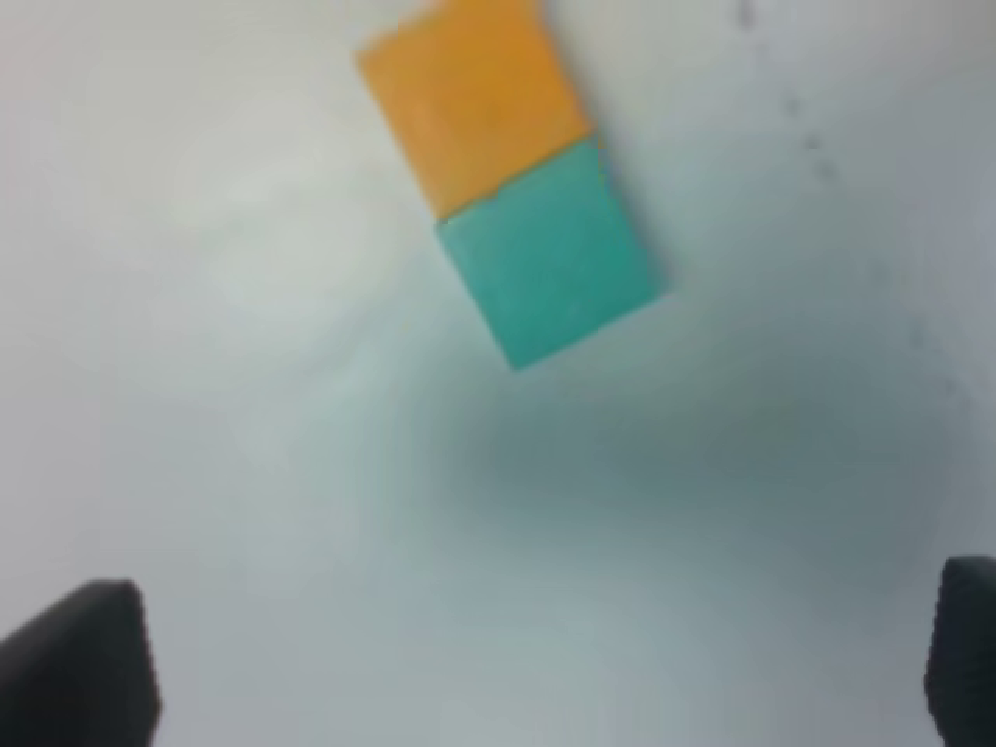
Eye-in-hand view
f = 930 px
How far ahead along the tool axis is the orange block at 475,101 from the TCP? 15.4 cm
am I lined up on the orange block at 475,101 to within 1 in no
